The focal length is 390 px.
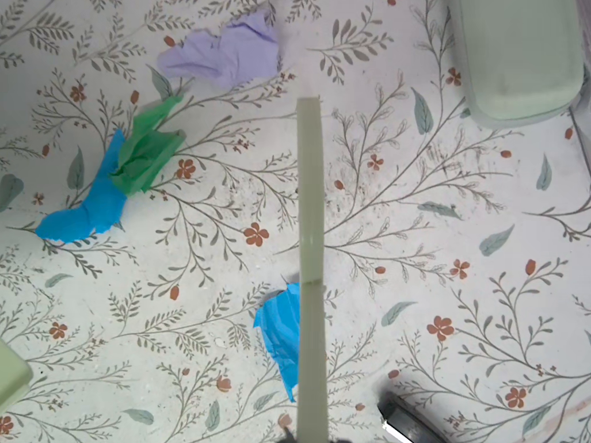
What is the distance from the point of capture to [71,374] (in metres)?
0.323

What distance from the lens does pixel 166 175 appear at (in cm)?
32.3

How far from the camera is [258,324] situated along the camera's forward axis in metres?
0.307

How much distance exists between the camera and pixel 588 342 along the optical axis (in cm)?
28.1

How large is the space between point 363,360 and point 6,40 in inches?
15.03

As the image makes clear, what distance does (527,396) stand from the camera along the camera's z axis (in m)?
0.284

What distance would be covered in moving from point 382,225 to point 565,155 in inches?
5.85

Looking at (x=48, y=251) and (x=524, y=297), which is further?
(x=48, y=251)

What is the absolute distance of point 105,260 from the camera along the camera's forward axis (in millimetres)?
325

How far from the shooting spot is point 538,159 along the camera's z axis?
0.291m

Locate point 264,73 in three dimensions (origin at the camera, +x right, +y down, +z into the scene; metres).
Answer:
(-0.023, -0.109, 0.314)

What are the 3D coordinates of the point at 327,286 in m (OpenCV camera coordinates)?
(0.026, 0.049, 0.304)

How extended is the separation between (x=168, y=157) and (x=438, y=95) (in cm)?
21.9

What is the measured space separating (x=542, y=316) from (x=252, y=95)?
280 millimetres

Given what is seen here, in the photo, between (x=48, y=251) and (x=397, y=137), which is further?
(x=48, y=251)

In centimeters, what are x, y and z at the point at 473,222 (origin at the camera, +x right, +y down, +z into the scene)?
(14.0, 0.1, 29.4)

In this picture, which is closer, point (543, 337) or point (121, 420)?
point (543, 337)

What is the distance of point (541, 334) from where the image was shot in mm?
285

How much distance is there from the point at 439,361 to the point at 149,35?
0.337 m

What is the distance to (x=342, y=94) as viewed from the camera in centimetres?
31.0

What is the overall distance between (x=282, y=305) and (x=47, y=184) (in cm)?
21.5
